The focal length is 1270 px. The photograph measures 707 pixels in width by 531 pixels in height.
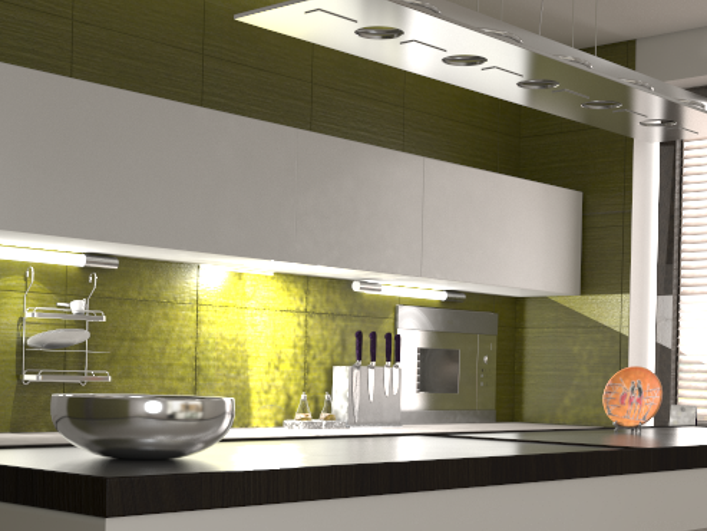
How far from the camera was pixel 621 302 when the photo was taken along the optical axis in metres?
5.24

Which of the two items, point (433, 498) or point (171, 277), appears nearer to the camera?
point (433, 498)

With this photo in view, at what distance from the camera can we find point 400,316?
196 inches

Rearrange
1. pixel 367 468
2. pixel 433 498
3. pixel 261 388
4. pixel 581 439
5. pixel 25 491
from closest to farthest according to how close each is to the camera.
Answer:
pixel 25 491
pixel 367 468
pixel 433 498
pixel 581 439
pixel 261 388

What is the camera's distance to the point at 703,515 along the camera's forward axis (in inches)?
116

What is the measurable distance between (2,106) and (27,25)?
552 millimetres

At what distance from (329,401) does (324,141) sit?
0.93 metres

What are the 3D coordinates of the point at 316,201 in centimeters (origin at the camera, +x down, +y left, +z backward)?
(-21, 12, -418)

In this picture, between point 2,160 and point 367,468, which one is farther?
point 2,160

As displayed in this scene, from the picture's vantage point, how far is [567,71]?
297 centimetres

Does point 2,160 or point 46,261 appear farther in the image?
point 46,261

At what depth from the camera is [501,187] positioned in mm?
4951

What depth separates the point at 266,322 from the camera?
14.6 feet

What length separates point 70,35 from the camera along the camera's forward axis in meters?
3.89

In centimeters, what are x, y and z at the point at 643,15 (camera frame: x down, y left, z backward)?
(-94, -110, -494)

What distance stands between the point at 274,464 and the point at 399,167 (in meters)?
2.52

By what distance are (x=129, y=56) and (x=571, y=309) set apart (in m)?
2.26

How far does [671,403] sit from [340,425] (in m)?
1.55

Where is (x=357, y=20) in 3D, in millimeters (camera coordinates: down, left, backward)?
(-485, -8, -2588)

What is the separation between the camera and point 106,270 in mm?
3946

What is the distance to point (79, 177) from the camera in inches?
137

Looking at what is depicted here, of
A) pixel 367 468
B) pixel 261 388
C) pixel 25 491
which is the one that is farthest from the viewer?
pixel 261 388

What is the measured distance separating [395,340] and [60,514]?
3.26m
